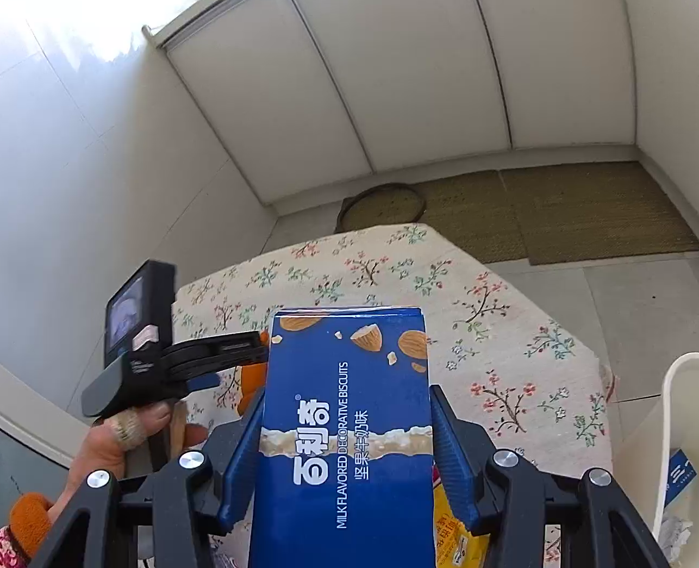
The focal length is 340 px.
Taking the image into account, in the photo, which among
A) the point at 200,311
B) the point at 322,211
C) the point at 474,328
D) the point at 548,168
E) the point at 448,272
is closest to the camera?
the point at 474,328

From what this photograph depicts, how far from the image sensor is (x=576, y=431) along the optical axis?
0.624ft

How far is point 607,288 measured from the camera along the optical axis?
0.511 meters

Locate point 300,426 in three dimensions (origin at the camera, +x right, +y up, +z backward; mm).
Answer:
(-16, -45, -98)

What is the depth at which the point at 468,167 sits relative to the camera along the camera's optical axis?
2.887 ft

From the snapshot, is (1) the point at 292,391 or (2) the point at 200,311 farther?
(2) the point at 200,311

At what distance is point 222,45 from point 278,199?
0.544 metres

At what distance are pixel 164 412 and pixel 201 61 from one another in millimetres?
926

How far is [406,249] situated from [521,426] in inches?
9.43

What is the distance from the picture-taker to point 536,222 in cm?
69.1

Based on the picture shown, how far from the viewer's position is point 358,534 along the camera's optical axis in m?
0.078

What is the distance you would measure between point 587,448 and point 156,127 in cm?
99.2

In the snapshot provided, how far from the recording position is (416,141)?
83.5 centimetres

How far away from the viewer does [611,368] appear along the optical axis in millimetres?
417

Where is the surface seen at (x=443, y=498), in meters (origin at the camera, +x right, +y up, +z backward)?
(0.066, -0.147, -0.191)

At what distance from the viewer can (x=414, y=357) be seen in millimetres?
110

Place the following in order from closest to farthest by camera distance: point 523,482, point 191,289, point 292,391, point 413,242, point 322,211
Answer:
point 523,482 → point 292,391 → point 413,242 → point 191,289 → point 322,211

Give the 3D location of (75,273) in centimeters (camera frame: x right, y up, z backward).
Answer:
(-52.8, 3.4, -48.7)

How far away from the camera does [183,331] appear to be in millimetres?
460

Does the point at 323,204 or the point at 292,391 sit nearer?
the point at 292,391

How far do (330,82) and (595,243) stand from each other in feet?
2.401

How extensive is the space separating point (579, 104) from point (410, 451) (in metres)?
0.936

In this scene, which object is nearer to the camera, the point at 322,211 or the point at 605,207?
the point at 605,207
